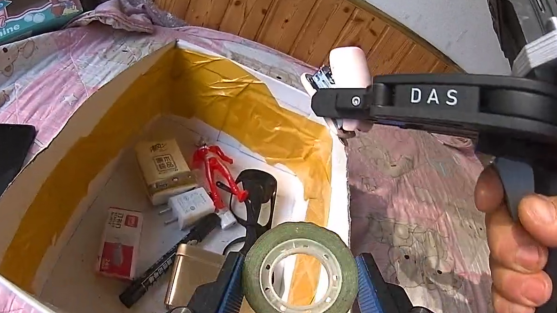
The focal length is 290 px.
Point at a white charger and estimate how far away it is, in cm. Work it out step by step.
Position in the image: (189, 209)
Endpoints: (178, 194), (195, 223)
Size in pixels = √((195 − 178)² + (223 − 194)²) = 34 px
Actual size ≈ 3.4 cm
Depth = focal length × actual size / size in pixels = 290 × 3.4 / 34 = 29.0 cm
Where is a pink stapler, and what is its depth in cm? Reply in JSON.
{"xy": [349, 68], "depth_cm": 17.3}
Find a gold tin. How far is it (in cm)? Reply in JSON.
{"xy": [189, 279], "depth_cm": 20.0}
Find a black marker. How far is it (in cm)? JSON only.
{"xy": [166, 262], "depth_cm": 23.7}
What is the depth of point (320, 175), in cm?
31.4
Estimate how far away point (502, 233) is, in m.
0.112
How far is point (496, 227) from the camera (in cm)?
11.6
